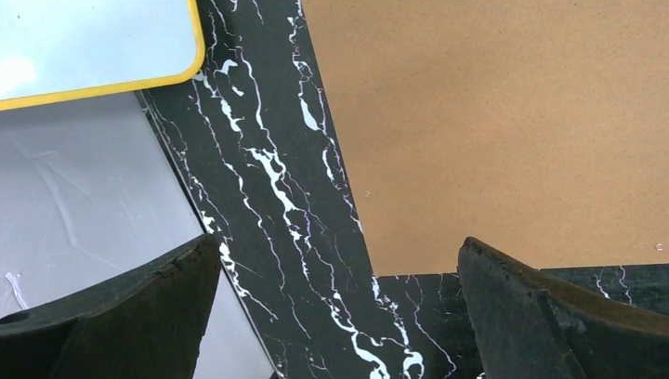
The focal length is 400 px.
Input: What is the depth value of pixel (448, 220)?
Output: approx. 300 millimeters
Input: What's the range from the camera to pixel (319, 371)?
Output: approx. 420 millimeters
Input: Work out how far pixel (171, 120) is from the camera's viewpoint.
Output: approx. 363 millimeters
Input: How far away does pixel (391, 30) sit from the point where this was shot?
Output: approx. 265 millimeters
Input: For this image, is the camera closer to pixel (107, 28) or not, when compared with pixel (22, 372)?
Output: no
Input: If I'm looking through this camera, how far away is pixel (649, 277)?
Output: approx. 266 millimeters
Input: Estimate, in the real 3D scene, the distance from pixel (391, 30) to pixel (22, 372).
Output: approx. 259 millimeters
